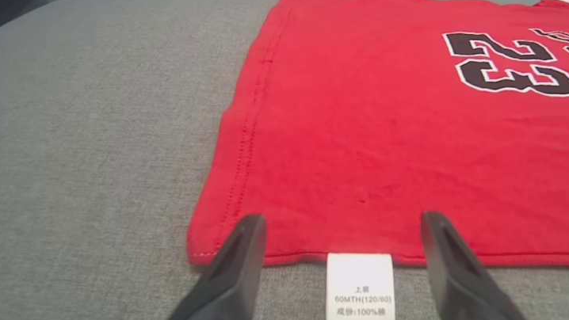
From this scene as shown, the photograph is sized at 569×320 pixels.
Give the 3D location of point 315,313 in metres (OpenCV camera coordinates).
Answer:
(0.012, 0.060, 0.149)

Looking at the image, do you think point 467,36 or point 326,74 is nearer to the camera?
point 326,74

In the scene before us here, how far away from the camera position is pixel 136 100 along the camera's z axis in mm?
253

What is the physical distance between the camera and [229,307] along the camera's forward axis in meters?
0.079

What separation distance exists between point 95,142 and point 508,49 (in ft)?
0.927

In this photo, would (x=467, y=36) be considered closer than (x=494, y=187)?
No

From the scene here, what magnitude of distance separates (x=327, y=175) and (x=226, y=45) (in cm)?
16.0

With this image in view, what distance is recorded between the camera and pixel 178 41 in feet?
1.032

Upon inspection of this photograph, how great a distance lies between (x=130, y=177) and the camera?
0.205 m

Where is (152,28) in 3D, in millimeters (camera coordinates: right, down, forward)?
(-107, -108, 340)

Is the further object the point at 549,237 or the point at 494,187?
the point at 494,187

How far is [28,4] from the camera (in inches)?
55.96

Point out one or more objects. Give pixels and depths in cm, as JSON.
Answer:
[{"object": "little white care label", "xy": [360, 291], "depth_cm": 14.4}]

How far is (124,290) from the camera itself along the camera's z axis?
6.48 inches

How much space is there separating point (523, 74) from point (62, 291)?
28.5cm

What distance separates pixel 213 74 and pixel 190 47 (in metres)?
0.048

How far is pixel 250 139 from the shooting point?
0.681ft

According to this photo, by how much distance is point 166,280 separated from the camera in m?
0.165
